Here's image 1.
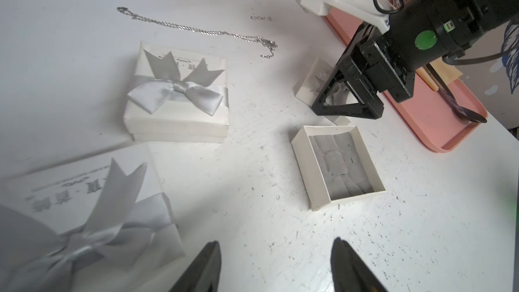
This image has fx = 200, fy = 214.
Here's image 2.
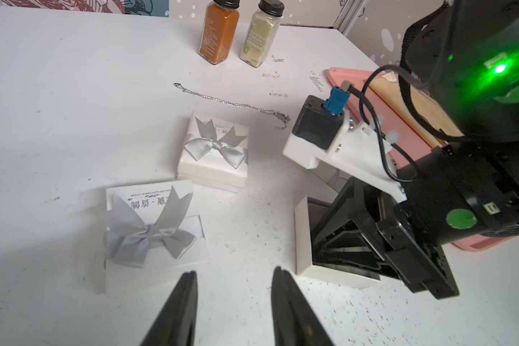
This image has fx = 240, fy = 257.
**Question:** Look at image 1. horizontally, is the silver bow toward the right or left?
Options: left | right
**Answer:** left

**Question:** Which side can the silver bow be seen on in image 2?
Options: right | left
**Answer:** left

